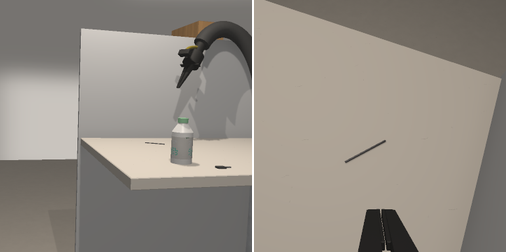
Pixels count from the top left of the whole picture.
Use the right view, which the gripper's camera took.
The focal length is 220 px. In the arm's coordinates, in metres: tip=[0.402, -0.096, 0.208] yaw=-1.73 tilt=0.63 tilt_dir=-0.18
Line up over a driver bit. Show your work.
Driver bit: at (365, 151)
Going straight down, the gripper lands at: (367, 231)
Gap right in the image ≈ -0.002 m
Gap up in the image ≈ 0.121 m
Image right, in the arm's axes = (cos(yaw), sin(yaw)) = (cos(-1.73), sin(-1.73)) = (-0.159, -0.987)
Image up, in the arm's axes = (-sin(yaw), cos(yaw)) = (0.987, -0.159)
Move = gap right * image right + gap up * image up = -0.002 * (-0.159, -0.987) + 0.121 * (0.987, -0.159) = (0.120, -0.017) m
New position = tip + move = (0.402, -0.096) + (0.120, -0.017) = (0.522, -0.113) m
Length of the move = sqrt(0.120^2 + (-0.017)^2) = 0.121 m
Lined up already (within 0.02 m)? 0.121 >= 0.02, so no
